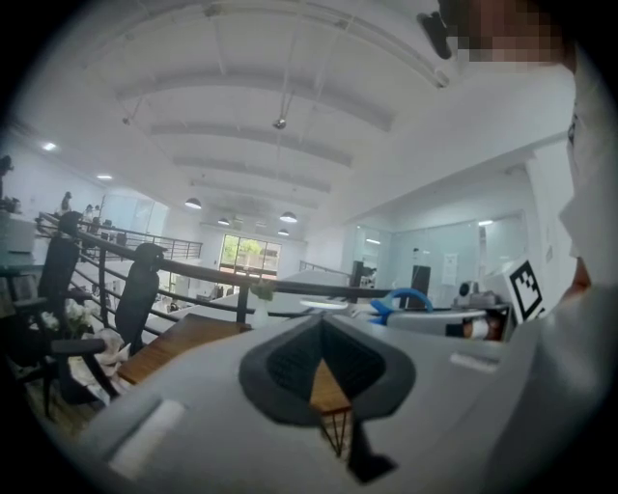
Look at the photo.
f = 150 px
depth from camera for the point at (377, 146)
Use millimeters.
About 2420 millimeters.
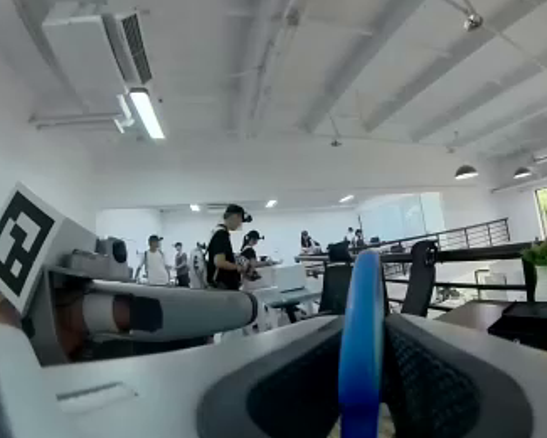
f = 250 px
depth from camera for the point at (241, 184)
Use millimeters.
About 5237 millimeters.
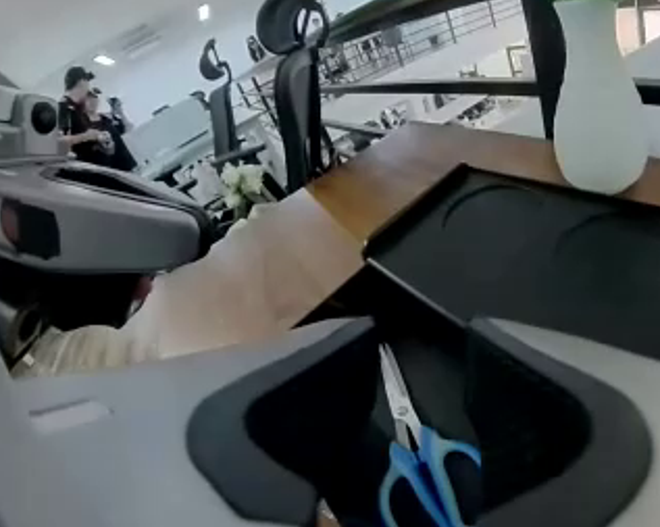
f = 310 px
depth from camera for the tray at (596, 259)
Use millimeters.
About 154 millimeters.
